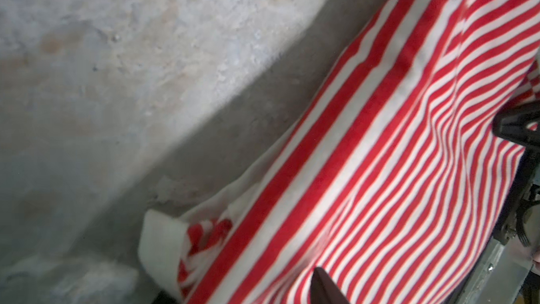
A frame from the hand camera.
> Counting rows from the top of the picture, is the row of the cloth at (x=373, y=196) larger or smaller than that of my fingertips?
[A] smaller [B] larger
A
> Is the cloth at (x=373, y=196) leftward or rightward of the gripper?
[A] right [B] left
A
